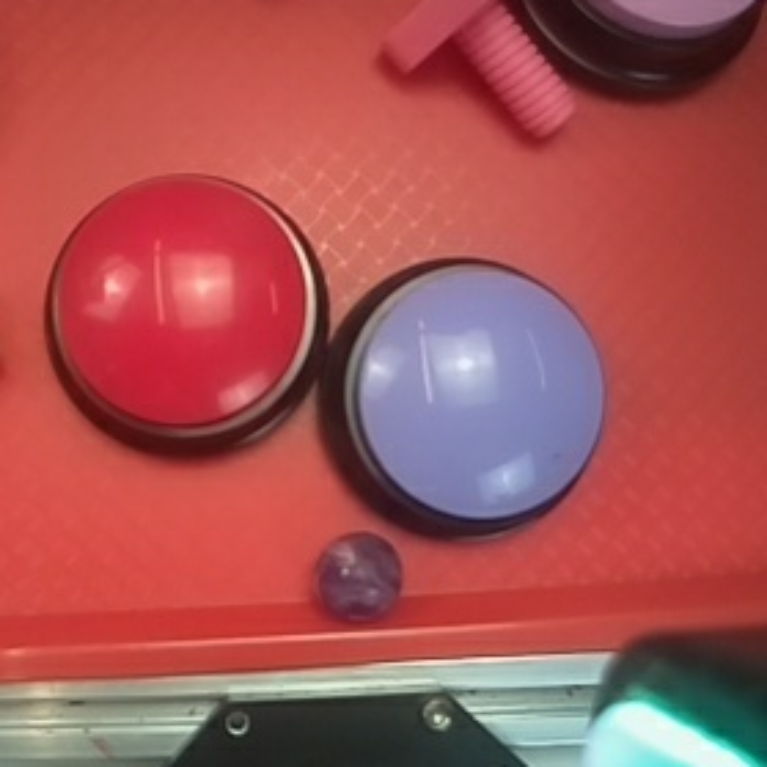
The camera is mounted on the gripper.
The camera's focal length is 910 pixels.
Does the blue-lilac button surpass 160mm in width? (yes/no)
no
